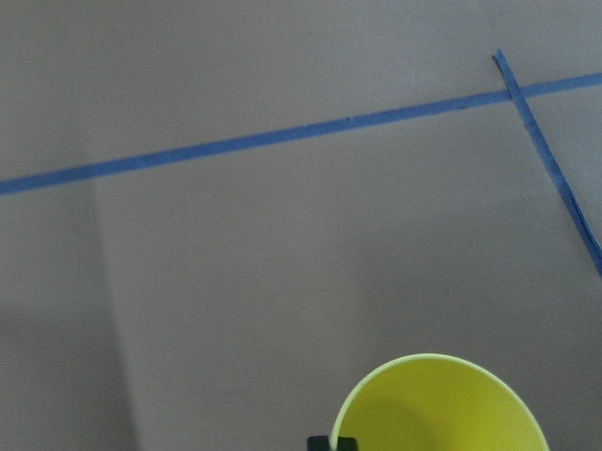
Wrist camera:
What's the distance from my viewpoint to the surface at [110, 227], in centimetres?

27.6

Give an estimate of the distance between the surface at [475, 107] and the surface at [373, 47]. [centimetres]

9.1

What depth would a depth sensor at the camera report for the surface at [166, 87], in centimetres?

31.2

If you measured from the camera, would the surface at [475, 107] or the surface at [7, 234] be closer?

surface at [7, 234]

